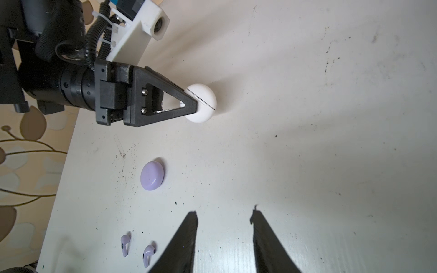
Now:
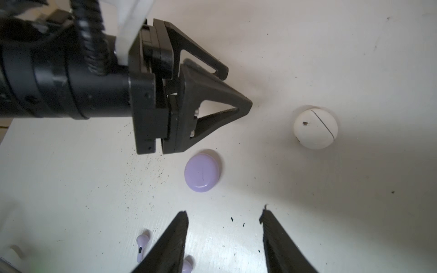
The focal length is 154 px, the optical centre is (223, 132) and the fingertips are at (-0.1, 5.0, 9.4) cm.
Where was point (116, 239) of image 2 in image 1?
[113, 244]
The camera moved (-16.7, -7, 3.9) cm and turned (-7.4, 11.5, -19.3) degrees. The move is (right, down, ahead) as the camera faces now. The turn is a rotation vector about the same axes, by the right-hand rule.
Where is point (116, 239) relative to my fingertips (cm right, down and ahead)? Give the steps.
Same point in image 1: (113, 244)
Lens distortion: small
Without the rotation = (113, 244) rotated by (7.4, -11.5, 19.3) degrees = (35, 184)
Parallax in x = 35 − 116 = -81 px
Pixels from centre = 35 − 223 = -188 px
Depth = (focal length × move right − pixels from centre × move ahead) ÷ parallax = (154 × (-16.7) − (-188) × 3.9) ÷ (-81) = (-2571.8 − (-733.2)) ÷ (-81) = -1838.6 ÷ (-81) = 22.7 cm
Right of the camera ≈ -15.9 cm
Down from the camera ≈ 14.8 cm
Offset = (right, down, depth) − fingertips = (-15.9, 14.8, 22.7) − (-0.1, 5.0, 9.4) = (-15.8, 9.8, 13.3) cm
Between the fingers? no
